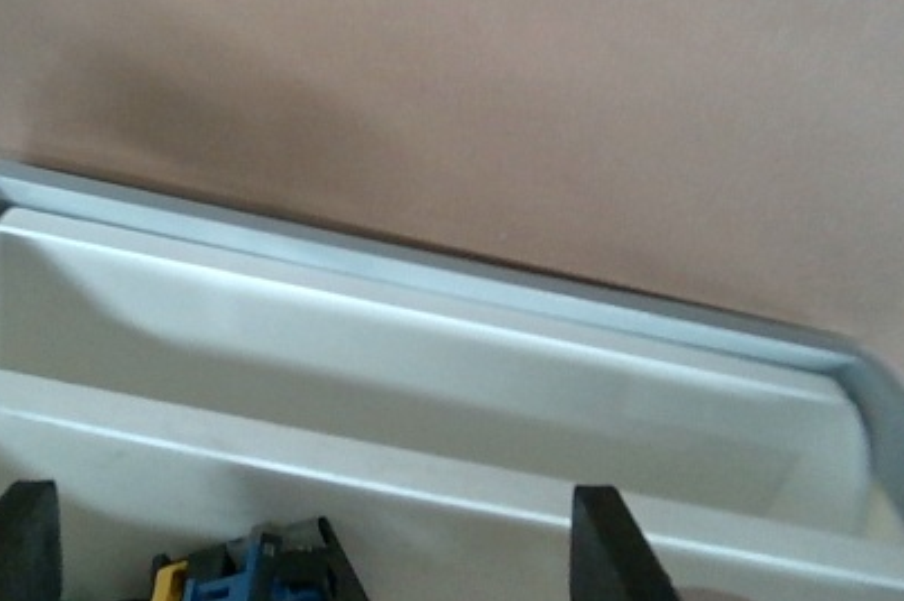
Distance from the fingertips to the drawer at (386, 328): 8.5 cm.
